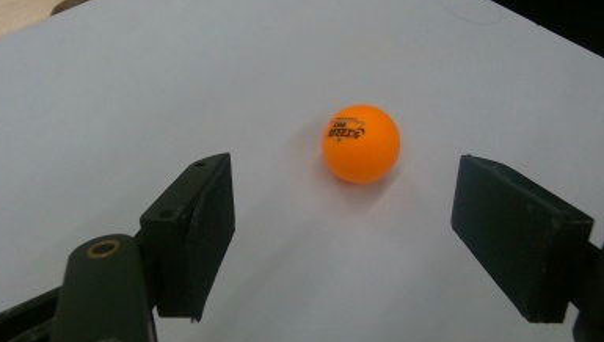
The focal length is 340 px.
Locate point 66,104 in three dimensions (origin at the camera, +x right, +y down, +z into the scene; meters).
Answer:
(-0.132, -0.037, 0.193)

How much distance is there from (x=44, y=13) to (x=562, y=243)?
33.8 cm

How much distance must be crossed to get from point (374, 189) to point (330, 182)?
2.5cm

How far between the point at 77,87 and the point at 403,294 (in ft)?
0.696

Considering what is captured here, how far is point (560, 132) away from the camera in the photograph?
8.81 inches

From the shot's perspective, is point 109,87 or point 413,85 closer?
point 109,87

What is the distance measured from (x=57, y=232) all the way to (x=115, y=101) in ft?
0.261

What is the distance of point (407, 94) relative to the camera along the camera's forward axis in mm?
226

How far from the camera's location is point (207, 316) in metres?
0.147

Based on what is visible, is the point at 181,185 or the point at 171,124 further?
the point at 171,124

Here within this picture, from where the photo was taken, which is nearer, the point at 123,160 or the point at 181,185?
the point at 181,185

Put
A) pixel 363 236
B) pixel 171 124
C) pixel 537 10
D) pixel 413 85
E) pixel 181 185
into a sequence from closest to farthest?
pixel 181 185, pixel 363 236, pixel 171 124, pixel 413 85, pixel 537 10

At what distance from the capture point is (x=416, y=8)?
10.81 inches

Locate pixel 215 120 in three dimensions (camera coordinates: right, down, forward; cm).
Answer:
(-5.0, -2.9, 19.8)

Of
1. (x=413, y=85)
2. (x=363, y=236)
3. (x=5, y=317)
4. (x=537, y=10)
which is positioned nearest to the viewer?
(x=5, y=317)

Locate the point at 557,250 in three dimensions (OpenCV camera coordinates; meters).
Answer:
(0.053, 0.016, 0.068)

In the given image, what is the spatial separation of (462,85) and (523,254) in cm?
18.9

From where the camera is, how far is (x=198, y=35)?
23.1cm

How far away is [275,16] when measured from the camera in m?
0.250

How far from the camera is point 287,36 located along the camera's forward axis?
0.790 feet

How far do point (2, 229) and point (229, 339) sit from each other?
11.4 centimetres

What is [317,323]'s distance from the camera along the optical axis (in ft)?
0.491

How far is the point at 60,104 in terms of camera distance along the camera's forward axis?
19.2 centimetres
